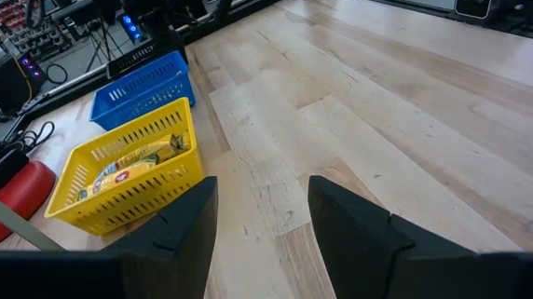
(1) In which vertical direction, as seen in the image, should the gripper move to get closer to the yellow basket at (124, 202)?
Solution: Down
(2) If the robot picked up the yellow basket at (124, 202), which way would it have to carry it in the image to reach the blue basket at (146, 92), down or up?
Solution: Up
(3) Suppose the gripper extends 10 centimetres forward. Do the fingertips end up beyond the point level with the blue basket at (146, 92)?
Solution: Nope
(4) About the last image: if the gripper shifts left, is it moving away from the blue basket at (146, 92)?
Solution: Nope
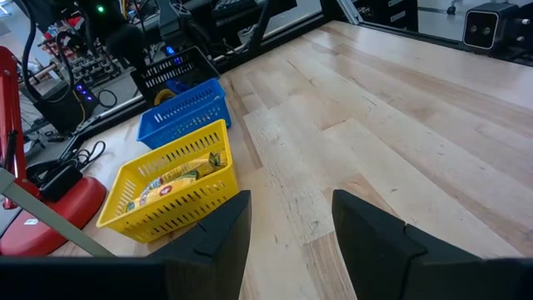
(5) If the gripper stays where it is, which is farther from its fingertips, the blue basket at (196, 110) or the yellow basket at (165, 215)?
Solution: The blue basket
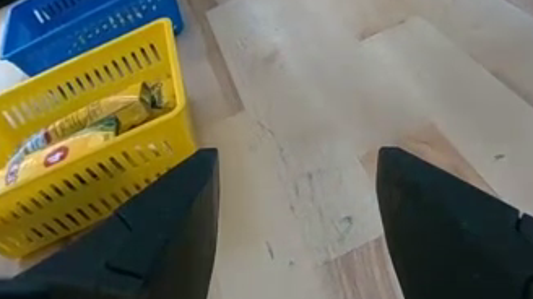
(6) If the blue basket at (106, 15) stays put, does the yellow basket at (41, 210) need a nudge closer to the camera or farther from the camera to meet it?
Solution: Farther
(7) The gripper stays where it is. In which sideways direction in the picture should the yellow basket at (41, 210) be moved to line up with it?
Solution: Right
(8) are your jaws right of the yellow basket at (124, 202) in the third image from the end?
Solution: Yep
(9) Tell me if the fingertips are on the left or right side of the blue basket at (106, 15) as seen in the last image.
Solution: Right
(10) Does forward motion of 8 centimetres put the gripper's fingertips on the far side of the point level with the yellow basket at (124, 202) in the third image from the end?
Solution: Nope
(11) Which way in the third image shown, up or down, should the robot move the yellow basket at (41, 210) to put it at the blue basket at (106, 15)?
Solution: Up
